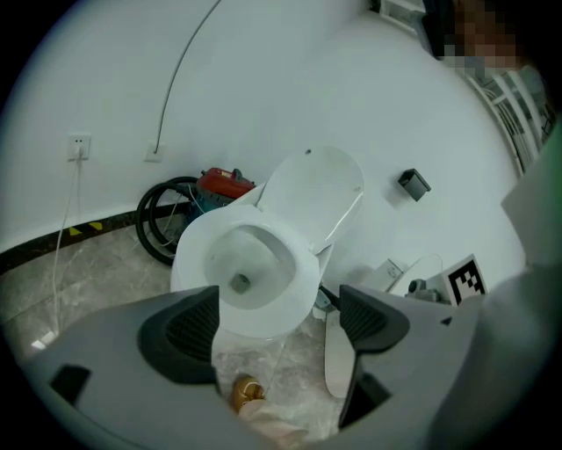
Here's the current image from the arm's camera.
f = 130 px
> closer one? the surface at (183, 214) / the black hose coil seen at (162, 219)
the black hose coil seen at (162, 219)
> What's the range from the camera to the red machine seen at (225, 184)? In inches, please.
23.4 in
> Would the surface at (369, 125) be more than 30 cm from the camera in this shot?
yes
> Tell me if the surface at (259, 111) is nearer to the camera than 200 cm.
yes
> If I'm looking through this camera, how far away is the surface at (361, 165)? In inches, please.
27.5 in
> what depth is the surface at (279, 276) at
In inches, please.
18.4 in
